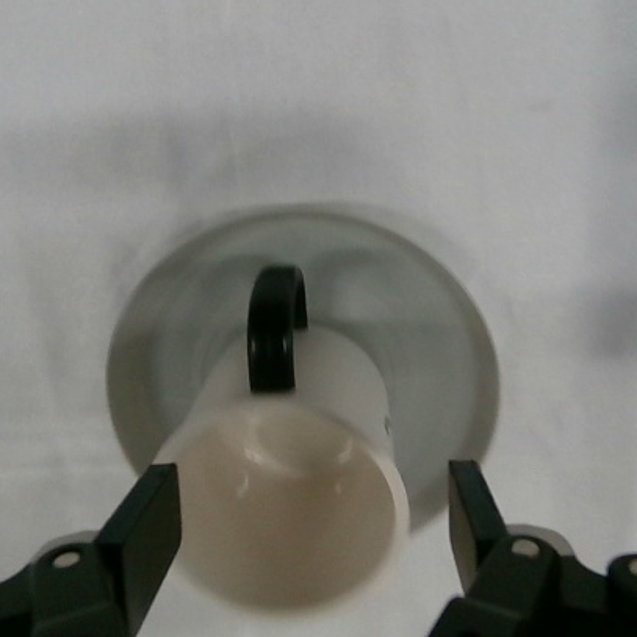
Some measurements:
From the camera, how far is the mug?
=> 26.6 centimeters
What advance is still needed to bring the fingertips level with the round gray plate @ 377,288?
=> 10.0 centimeters
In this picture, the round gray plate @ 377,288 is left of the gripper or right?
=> Right
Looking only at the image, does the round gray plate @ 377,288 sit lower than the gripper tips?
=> No
